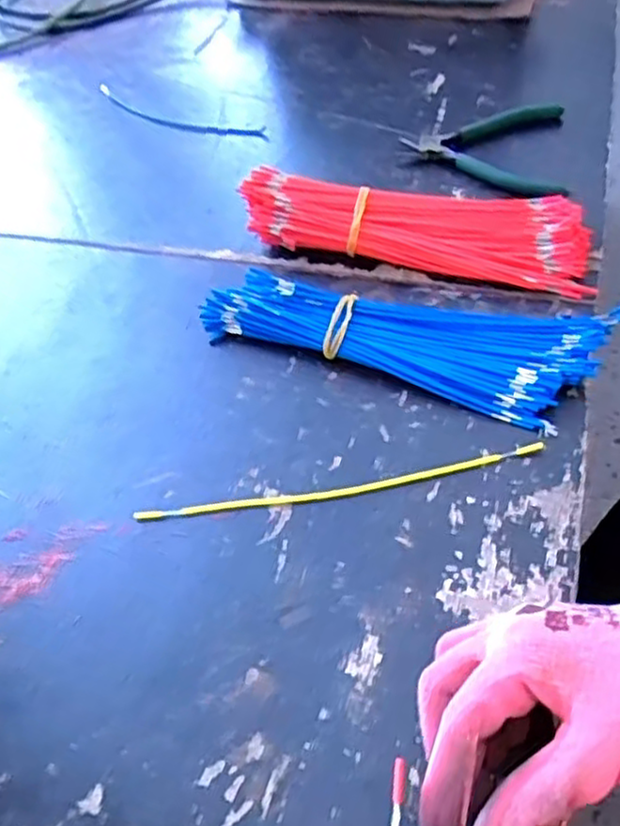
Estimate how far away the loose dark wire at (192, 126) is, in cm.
69.1
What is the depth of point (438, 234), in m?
0.513
